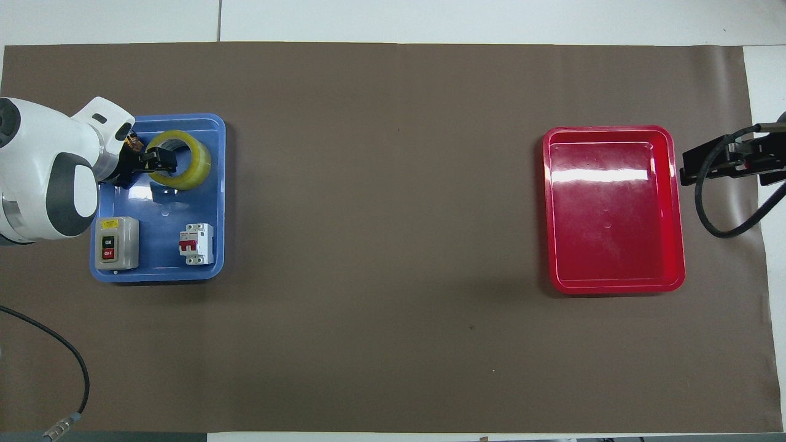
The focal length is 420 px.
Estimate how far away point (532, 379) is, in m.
0.819
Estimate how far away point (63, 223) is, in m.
0.531
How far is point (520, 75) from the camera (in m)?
0.889
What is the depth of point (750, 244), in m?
0.847
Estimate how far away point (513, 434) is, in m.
0.812
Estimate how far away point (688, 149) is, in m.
0.874
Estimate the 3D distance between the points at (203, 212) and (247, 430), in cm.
43.6
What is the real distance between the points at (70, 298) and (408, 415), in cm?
71.1
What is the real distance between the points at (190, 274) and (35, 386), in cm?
36.8
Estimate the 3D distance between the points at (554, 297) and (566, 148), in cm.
30.5
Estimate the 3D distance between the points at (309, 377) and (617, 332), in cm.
61.3
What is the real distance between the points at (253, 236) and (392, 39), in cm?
51.0
